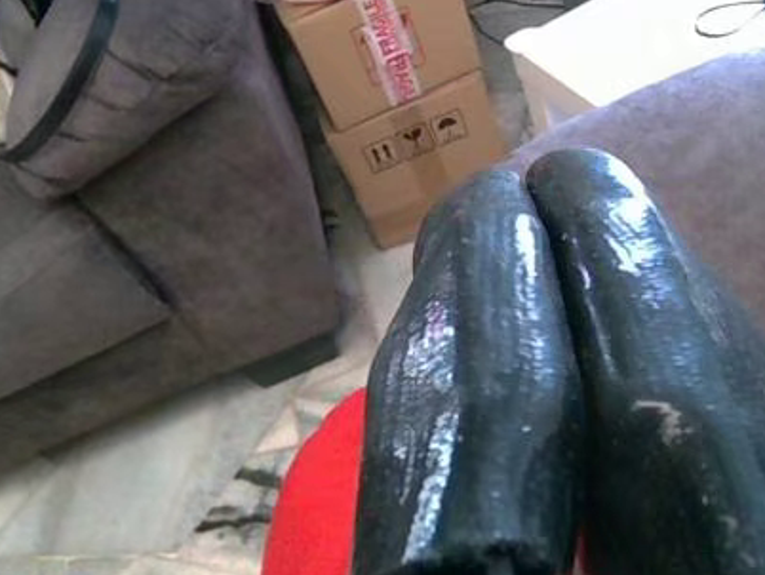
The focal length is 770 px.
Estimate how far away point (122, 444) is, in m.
1.087
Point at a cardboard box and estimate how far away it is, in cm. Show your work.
Position in the image: (406, 157)
Edges: (353, 186), (498, 137)
Apparent span = √((498 - 353)² + (186 - 137)²) = 153 px
Real span ≈ 22.5 cm
Depth = focal length · real span / apparent span = 770 · 22.5 / 153 = 113.2 cm
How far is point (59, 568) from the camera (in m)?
0.974
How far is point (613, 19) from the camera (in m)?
0.885
